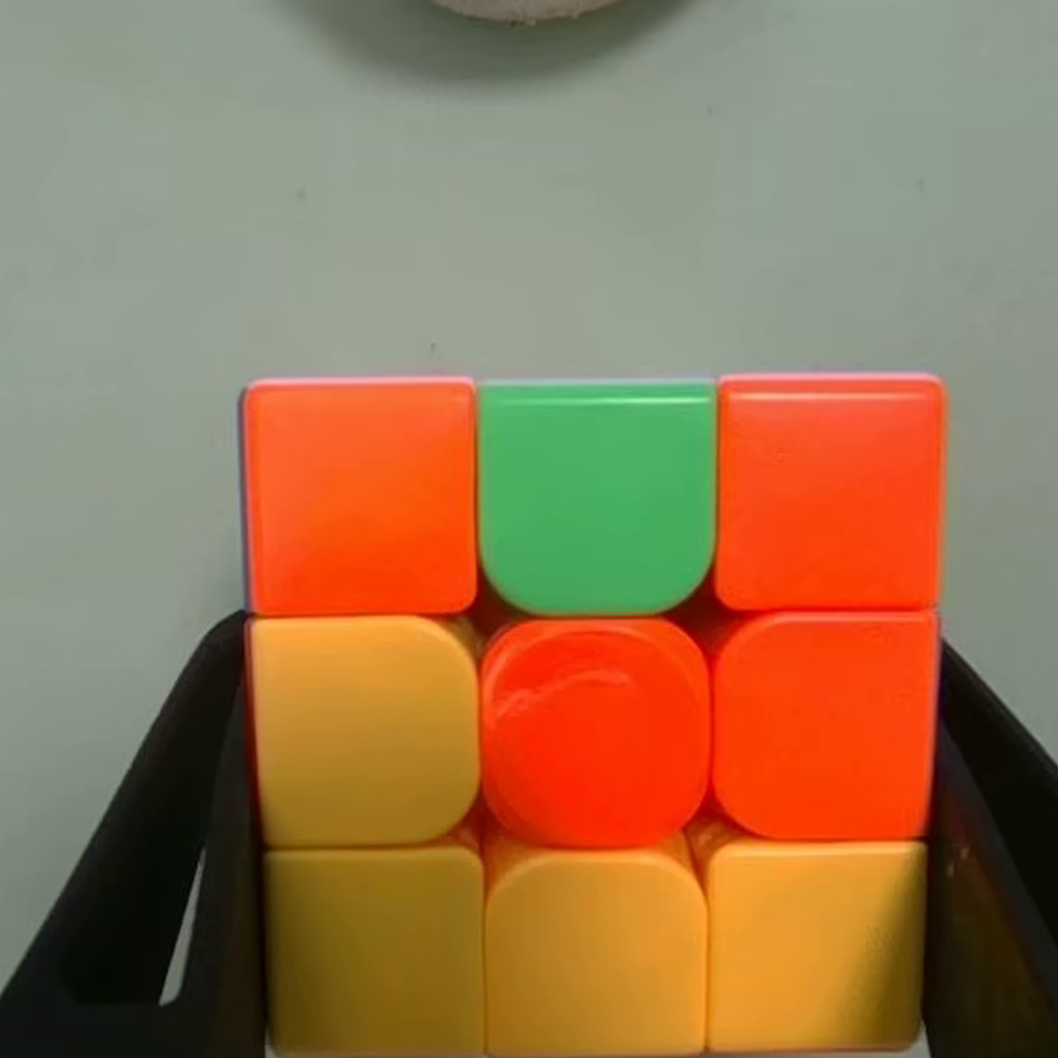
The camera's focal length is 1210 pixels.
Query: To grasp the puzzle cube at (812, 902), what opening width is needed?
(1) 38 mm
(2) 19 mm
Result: 2
